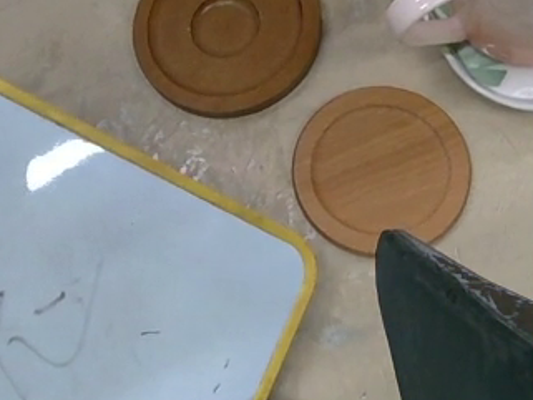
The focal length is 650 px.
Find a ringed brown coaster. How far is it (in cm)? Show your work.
Position in the image: (226, 32)
Edges: (133, 37), (319, 18)
Size in pixels = √((319 − 133)² + (37 − 18)²) = 187 px
Physical size ≈ 10.8 cm
Distance = focal length × physical size / size in pixels = 650 × 10.8 / 187 = 37.5 cm
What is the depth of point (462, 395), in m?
0.097
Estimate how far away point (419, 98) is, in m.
0.340
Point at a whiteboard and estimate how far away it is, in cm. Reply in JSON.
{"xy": [145, 311], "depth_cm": 27.9}
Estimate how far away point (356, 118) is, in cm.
34.4
